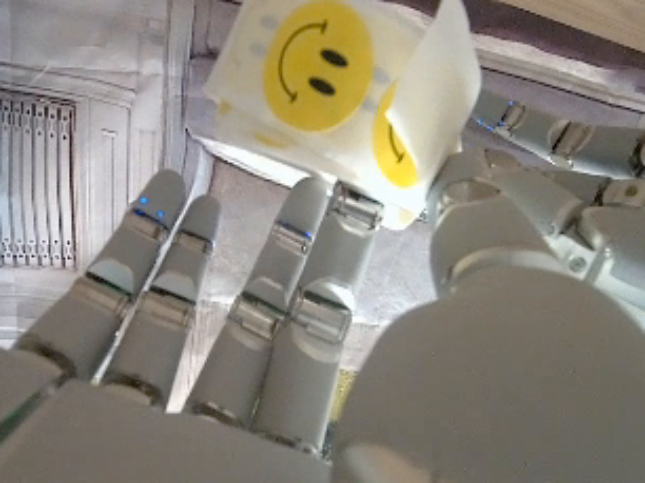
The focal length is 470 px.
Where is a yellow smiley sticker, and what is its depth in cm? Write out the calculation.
Pixel: (319, 62)
Opposite edges: (264, 64), (372, 64)
Span in pixels = 372 − 264 = 108 px
True span ≈ 2.7 cm
Depth = focal length × true span / span in pixels = 470 × 2.7 / 108 = 11.8 cm
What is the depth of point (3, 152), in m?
0.522
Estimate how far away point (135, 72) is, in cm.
49.5
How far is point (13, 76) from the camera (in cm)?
50.2
